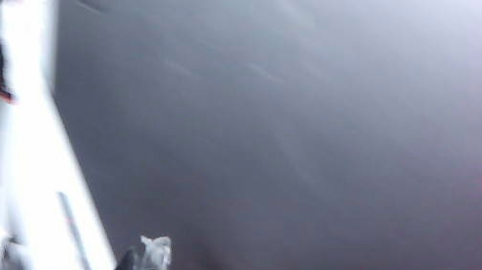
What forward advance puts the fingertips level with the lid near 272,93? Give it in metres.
The forward distance from the fingertips along the tool axis to the lid near 272,93 is 0.045 metres.
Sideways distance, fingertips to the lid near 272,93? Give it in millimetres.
The horizontal offset in the image from the tool tip to the lid near 272,93 is 35 millimetres right.
